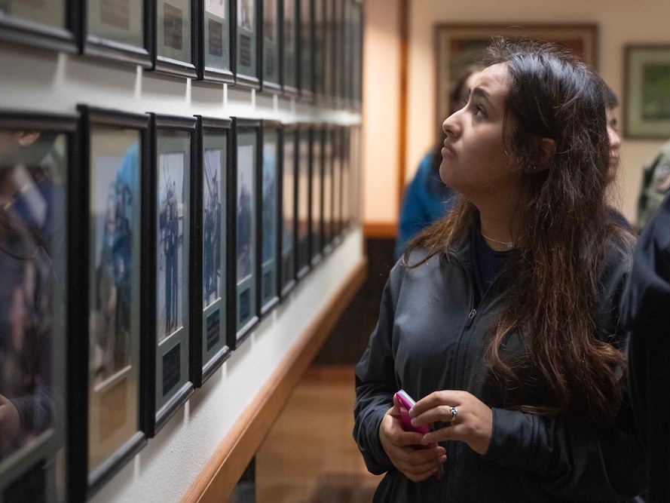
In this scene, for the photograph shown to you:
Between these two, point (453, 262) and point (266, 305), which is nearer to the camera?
point (453, 262)

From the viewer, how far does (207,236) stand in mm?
2444

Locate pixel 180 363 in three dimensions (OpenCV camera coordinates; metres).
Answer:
(-0.37, 0.27, 2.19)

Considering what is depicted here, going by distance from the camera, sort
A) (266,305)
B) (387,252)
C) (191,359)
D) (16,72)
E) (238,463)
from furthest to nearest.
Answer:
(387,252), (266,305), (238,463), (191,359), (16,72)

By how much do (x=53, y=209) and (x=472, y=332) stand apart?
960 mm

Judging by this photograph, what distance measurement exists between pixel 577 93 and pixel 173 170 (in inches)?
36.6

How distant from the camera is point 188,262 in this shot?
7.37ft

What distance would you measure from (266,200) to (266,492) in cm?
153

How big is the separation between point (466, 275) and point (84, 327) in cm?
91

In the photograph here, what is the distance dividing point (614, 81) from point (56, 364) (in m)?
7.85

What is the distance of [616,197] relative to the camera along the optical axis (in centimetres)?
222

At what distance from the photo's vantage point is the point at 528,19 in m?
8.43

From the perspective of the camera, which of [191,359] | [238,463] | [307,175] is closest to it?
[191,359]

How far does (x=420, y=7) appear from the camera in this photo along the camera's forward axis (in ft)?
27.8

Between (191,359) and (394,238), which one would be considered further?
(394,238)

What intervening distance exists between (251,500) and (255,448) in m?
0.27

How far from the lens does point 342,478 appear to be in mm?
5269

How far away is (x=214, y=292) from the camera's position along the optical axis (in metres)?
2.56

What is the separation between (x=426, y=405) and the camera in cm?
183

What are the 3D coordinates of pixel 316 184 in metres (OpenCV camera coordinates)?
(-0.10, -0.37, 4.92)

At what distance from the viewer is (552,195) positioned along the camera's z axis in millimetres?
2023

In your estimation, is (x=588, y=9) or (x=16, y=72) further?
(x=588, y=9)

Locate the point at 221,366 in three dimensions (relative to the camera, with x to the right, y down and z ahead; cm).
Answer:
(-35, 35, 278)
